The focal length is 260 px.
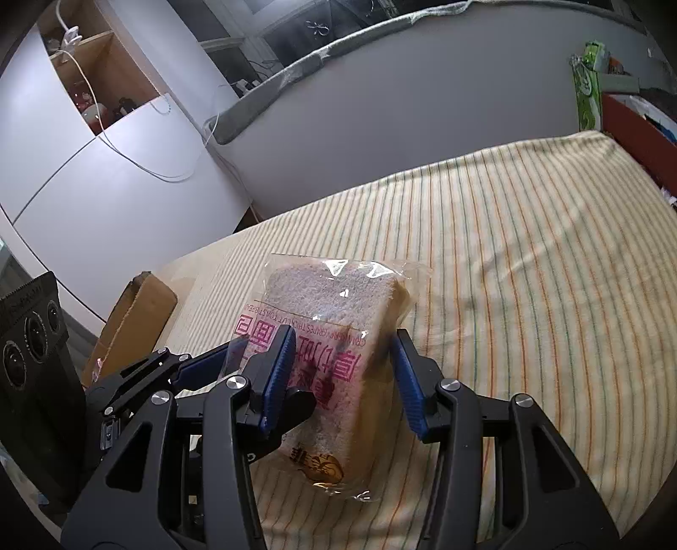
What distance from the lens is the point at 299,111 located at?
0.60 metres

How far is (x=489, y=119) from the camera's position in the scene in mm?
511

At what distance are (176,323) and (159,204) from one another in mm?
423

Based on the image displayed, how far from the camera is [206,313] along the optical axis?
0.28 m

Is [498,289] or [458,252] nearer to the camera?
[498,289]

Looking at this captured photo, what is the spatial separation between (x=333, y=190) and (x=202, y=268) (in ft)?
1.72

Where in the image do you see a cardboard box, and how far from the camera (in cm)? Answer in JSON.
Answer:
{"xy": [131, 322], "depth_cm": 27.0}

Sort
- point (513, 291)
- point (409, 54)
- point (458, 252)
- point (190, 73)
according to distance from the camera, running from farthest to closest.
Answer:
point (190, 73) > point (409, 54) > point (458, 252) > point (513, 291)

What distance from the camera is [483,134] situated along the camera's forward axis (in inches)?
21.64

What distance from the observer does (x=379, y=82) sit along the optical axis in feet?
1.66

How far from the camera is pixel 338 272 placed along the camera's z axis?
132 mm

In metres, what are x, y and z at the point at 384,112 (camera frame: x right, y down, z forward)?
(0.114, -0.393, 0.569)

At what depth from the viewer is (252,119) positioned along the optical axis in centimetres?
63.0

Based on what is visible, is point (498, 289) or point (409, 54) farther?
point (409, 54)

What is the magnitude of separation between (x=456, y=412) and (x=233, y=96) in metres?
1.13

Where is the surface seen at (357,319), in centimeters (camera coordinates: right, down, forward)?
(0.8, 2.2, 11.3)

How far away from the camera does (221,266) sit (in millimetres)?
333

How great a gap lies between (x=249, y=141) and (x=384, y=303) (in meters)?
0.76

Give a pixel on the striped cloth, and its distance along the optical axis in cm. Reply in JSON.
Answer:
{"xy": [529, 254], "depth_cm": 13.3}
